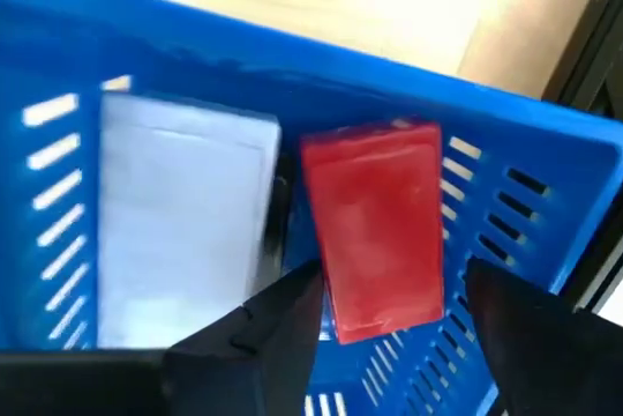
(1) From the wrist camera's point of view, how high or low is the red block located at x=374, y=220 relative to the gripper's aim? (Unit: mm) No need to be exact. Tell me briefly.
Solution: Looks like 18 mm up.
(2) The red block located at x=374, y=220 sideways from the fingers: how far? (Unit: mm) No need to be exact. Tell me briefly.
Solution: 6 mm to the left or so.
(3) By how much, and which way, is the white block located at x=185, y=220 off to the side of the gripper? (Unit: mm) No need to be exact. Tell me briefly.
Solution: Estimate: 55 mm to the left.
